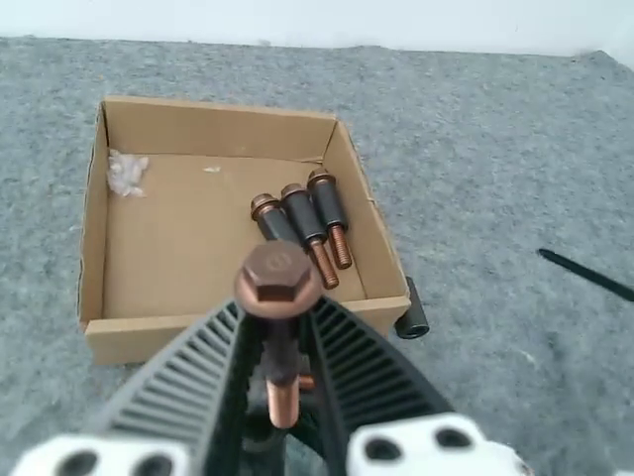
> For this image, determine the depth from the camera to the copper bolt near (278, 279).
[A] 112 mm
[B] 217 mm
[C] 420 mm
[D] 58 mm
[A]
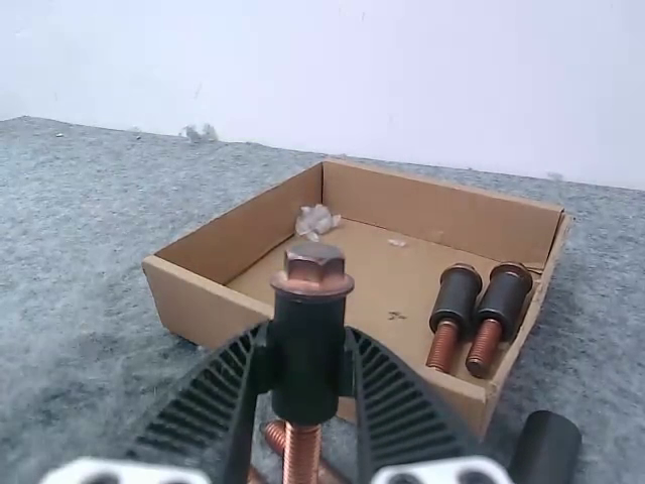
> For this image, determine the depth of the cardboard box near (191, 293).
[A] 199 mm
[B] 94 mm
[A]
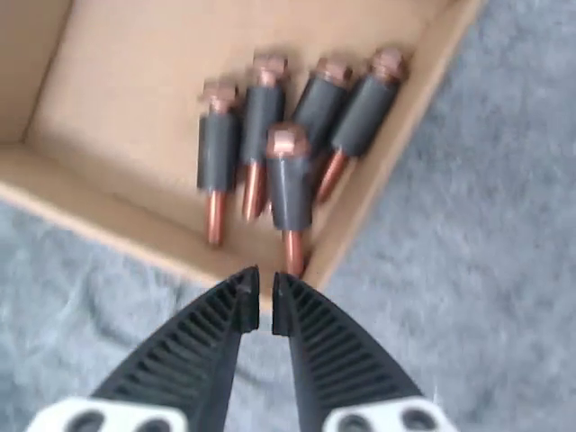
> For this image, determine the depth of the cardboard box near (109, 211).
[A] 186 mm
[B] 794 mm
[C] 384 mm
[A]
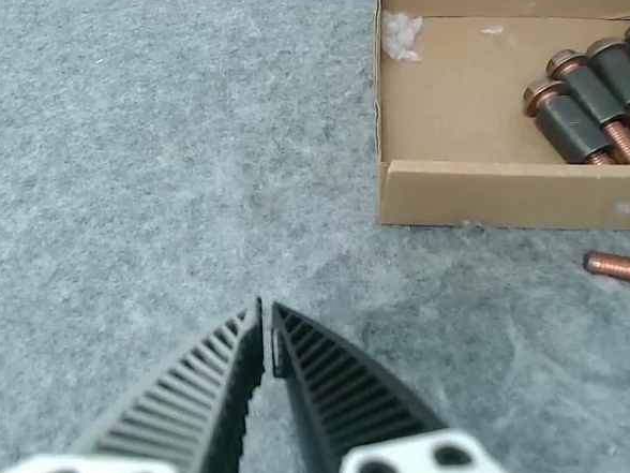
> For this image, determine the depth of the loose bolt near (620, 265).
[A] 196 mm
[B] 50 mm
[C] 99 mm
[A]
